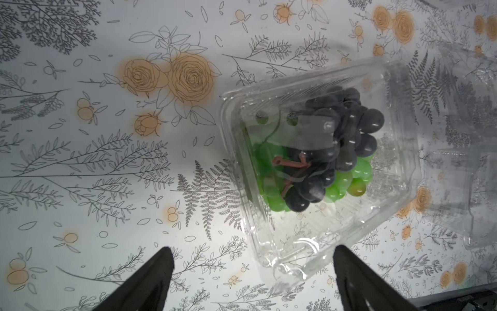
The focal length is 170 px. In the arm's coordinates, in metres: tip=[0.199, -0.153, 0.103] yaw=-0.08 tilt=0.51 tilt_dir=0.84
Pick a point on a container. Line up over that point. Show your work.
Container: pixel (302, 242)
Spot straight below the gripper: (222, 200)
Error right in the image: about 0.097 m
Error up in the image: about -0.058 m
Image right, in the arm's axes = (cos(yaw), sin(yaw)) = (cos(-0.08), sin(-0.08)) = (0.997, -0.080)
Image up, in the arm's axes = (-sin(yaw), cos(yaw)) = (0.080, 0.997)
Move = error right * image right + error up * image up = 0.097 * (0.997, -0.080) + (-0.058) * (0.080, 0.997) = (0.092, -0.066) m
New position = tip + move = (0.199, -0.153) + (0.092, -0.066) = (0.291, -0.219) m
Length of the move = sqrt(0.092^2 + (-0.066)^2) = 0.113 m
Already lined up (within 0.02 m)? 0.113 >= 0.02, so no
